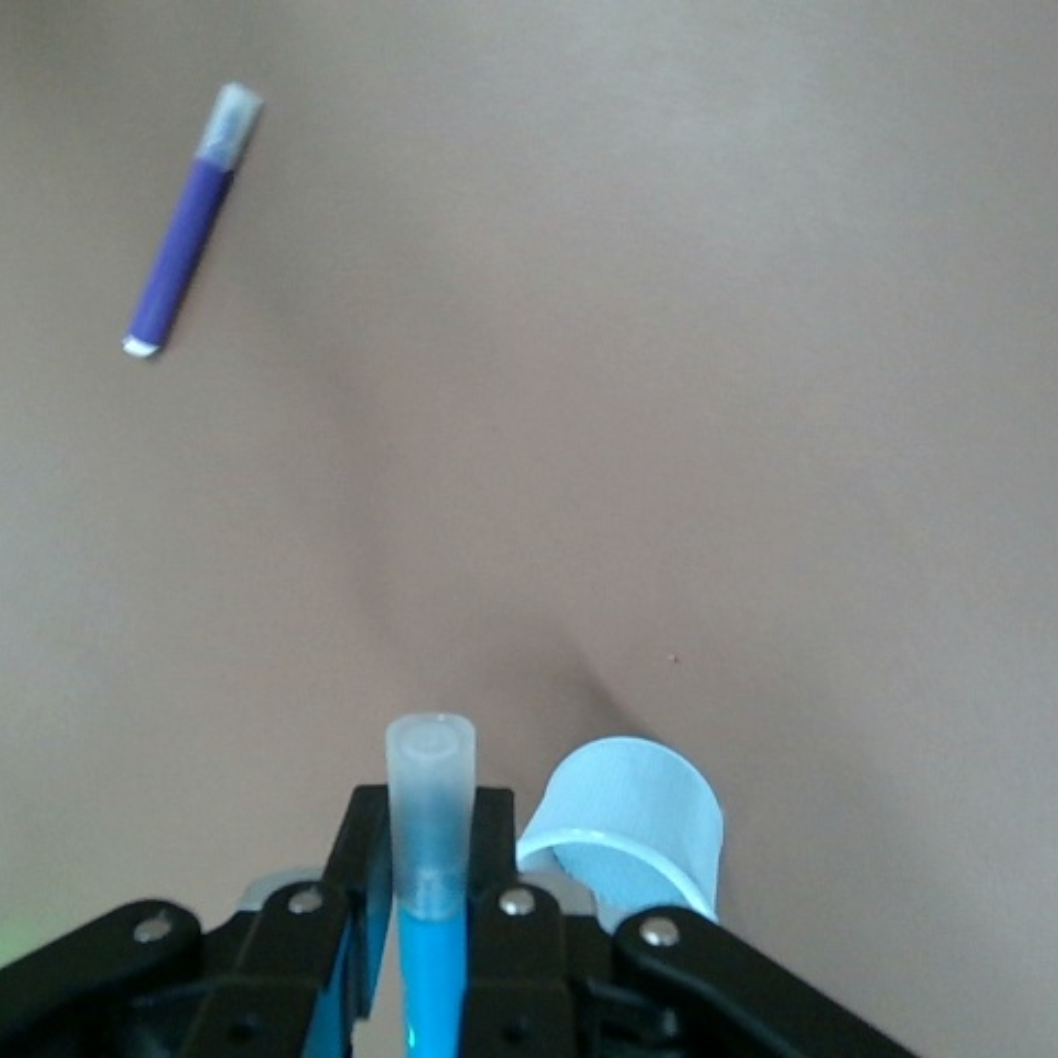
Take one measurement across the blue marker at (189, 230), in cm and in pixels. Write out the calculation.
Real size ≈ 13.3 cm
Edge pixels: (141, 355), (244, 88)
Size in the image = √((244 − 141)² + (355 − 88)²) = 286 px
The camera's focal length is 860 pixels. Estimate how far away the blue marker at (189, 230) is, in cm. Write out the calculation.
Depth = focal length × real size ÷ size in the image = 860 × 13.3 ÷ 286 = 40.0 cm
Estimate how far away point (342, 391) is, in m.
0.399
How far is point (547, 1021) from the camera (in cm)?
8.9
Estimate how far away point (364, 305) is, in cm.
39.0
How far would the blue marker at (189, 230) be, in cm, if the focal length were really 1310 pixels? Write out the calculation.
Depth = focal length × real size ÷ size in the image = 1310 × 13.3 ÷ 286 = 60.9 cm
